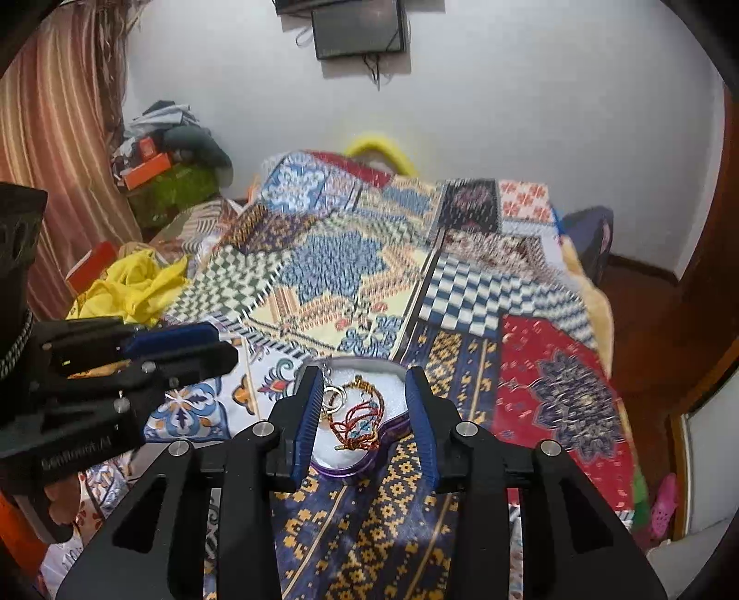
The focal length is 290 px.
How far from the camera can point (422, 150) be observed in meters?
1.155

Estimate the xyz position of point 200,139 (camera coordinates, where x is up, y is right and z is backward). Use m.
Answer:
(0.923, -0.887, -1.209)

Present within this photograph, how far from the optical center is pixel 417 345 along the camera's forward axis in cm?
25.9

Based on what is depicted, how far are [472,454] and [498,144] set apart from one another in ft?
4.423

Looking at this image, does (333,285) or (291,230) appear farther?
(291,230)

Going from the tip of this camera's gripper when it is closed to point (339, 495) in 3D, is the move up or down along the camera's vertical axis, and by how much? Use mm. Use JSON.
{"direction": "down", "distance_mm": 97}

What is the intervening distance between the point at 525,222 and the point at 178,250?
1.053m

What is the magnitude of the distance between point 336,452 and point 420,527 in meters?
0.077

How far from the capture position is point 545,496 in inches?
1.88

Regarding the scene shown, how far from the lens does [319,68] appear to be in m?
0.970

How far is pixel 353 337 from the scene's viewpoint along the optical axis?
27.1 centimetres

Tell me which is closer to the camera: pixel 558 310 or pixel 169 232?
pixel 558 310

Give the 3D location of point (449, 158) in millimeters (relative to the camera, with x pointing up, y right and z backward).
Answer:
(677, 408, -1143)

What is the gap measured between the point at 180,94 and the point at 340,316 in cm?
189.5

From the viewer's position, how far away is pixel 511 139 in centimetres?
97.4

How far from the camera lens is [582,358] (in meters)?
0.228

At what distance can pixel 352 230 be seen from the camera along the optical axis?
1.262ft

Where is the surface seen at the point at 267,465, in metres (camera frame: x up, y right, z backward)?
(-0.041, -0.024, -0.061)

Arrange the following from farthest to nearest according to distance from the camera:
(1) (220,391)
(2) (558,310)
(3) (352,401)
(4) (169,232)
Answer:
1. (4) (169,232)
2. (2) (558,310)
3. (1) (220,391)
4. (3) (352,401)

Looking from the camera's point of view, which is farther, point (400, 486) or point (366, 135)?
point (366, 135)

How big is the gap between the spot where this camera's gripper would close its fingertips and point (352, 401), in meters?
0.086

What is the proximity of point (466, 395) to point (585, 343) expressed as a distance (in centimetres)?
19.3

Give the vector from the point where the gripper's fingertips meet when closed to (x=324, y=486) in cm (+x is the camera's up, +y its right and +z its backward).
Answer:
(-9.4, -2.7, -4.6)

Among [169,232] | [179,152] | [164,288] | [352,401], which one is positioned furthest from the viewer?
[179,152]

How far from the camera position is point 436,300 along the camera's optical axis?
286mm

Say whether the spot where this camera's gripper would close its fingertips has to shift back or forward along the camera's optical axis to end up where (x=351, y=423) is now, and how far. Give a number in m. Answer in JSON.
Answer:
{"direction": "forward", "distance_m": 0.057}

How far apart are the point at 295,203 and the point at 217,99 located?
51.07 inches
